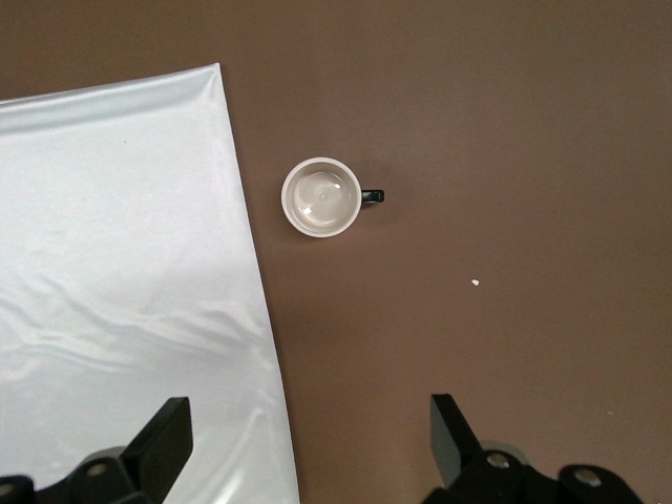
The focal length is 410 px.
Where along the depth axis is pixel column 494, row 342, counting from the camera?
59.8 centimeters
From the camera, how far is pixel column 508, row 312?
59.2 centimeters
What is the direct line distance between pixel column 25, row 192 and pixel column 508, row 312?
71.0 centimeters
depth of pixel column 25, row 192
56.5 centimeters
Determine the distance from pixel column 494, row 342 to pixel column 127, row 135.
59.9 centimeters
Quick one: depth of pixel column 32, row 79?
54.6 centimeters
